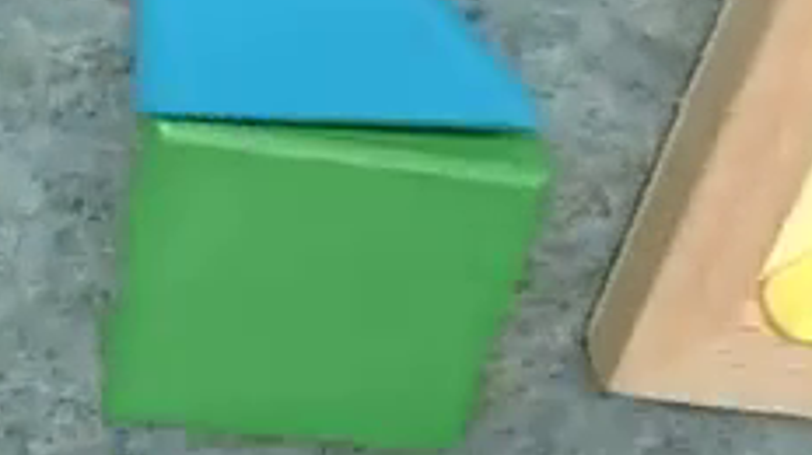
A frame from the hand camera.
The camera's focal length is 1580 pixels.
* **the green square width, estimated:** 3.5 centimetres
* **camera depth of the green square:** 14.0 centimetres
